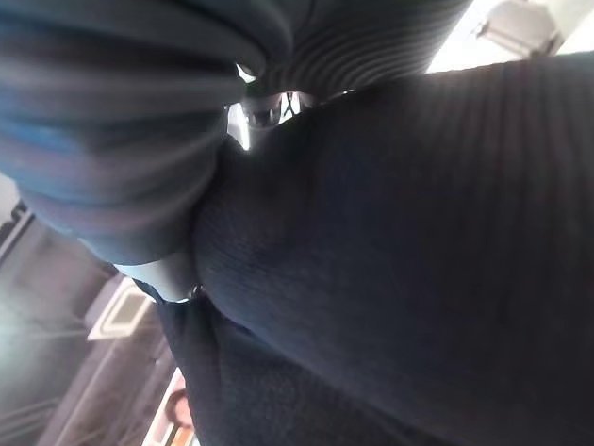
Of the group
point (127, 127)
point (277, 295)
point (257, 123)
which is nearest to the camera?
point (127, 127)

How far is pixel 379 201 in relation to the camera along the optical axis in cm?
6.5

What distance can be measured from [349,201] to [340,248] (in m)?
0.01

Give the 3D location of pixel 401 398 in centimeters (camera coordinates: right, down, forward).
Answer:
(2.2, 3.7, 6.3)

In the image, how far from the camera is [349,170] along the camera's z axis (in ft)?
0.23

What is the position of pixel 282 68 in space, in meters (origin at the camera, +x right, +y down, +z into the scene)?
(-0.004, -0.038, 0.075)

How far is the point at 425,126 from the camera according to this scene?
0.06 metres

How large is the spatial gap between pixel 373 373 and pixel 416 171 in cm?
4.4

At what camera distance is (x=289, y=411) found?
7.6 centimetres

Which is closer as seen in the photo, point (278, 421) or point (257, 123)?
point (278, 421)

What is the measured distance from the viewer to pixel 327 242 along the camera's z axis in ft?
0.24

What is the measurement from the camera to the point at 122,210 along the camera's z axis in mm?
61

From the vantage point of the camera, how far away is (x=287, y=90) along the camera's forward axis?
3.64 inches

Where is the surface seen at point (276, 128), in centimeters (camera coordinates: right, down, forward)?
(-0.6, -2.5, 8.1)

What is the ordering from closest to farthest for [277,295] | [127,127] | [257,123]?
[127,127] → [277,295] → [257,123]

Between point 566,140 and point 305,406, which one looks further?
point 305,406

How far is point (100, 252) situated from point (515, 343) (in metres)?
0.09

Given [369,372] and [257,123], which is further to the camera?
[257,123]

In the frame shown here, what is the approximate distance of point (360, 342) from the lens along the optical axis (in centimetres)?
6.8

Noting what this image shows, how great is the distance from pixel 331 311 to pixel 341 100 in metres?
0.05

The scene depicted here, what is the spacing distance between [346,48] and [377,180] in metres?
0.03

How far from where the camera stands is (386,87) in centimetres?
7.1

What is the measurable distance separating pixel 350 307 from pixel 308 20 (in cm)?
6.2
